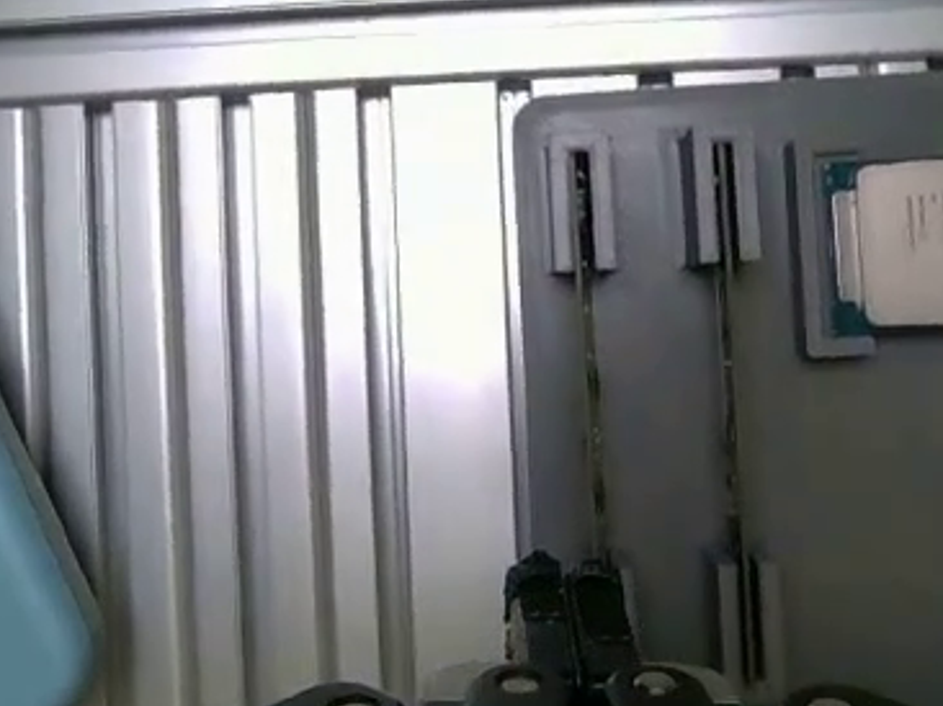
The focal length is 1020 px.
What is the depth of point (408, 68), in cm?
28.9
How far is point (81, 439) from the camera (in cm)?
29.0
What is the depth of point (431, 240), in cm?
28.9
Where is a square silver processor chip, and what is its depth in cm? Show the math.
Location: (928, 233)
Endpoints: (926, 161), (935, 326)
Span in pixels = √((935 − 926)² + (326 − 161)²) = 165 px
True span ≈ 4.2 cm
Depth = focal length × true span / span in pixels = 1020 × 4.2 / 165 = 26.0 cm
